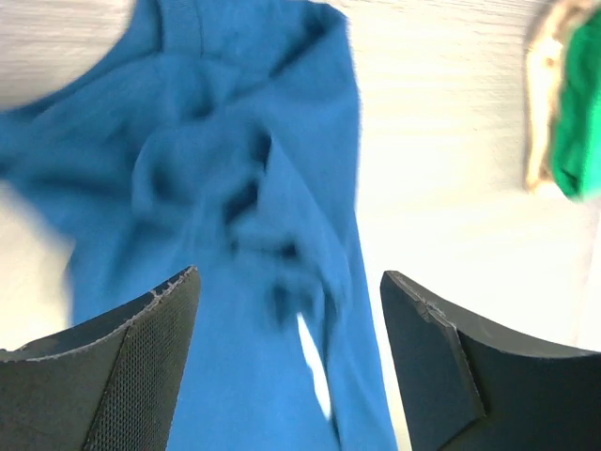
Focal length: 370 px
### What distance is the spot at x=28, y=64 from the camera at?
Approx. 19.7 centimetres

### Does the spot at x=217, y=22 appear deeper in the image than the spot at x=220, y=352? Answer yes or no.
No

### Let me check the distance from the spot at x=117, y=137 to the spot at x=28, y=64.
Approx. 5.5 centimetres

